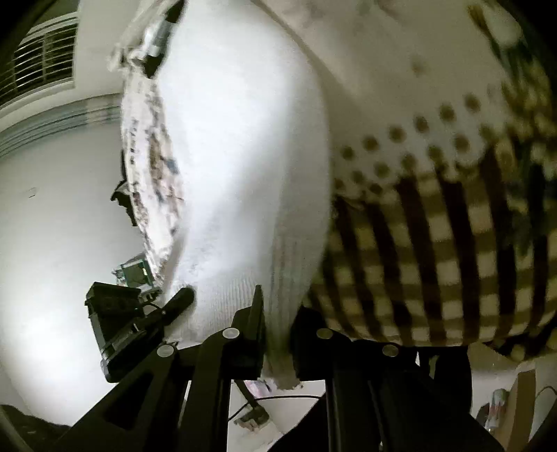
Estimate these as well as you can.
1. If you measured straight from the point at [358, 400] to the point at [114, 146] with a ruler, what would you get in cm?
255.8 centimeters
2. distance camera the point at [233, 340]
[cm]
6.7 centimeters
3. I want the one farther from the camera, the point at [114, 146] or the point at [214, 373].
the point at [114, 146]
